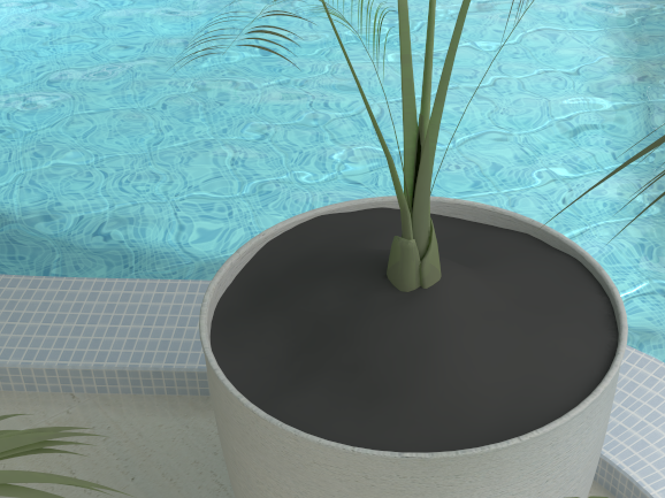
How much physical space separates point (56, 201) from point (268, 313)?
7.35 feet

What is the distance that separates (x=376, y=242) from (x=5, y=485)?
0.79m

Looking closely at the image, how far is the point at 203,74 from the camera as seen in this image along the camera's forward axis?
177 inches

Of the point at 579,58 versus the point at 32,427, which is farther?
the point at 579,58

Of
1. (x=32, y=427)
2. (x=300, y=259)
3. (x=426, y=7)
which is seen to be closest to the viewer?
(x=300, y=259)

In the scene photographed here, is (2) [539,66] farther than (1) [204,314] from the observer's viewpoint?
Yes

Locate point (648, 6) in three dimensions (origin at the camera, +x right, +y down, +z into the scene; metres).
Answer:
(1.58, -1.21, 5.06)

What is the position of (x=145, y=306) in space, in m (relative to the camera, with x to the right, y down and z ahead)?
(-0.46, 0.14, 2.55)

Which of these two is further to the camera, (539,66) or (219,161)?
(539,66)

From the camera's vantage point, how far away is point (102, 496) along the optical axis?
2140 mm

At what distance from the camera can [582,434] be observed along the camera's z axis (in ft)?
4.67

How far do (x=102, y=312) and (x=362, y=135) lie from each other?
172 cm

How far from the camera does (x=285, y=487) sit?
1.44m

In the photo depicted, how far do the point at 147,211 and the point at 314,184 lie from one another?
59cm

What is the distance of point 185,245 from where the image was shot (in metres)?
3.38

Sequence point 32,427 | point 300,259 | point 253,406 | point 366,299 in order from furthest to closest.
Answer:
point 32,427 → point 300,259 → point 366,299 → point 253,406

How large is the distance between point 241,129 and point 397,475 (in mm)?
2852

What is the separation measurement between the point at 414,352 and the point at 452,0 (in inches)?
158

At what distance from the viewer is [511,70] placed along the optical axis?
4460 millimetres

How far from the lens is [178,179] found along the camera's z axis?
147 inches

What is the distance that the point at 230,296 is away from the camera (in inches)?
65.7

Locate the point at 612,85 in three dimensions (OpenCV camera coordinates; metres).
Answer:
(1.19, -0.70, 4.32)

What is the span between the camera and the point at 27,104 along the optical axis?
4276 mm
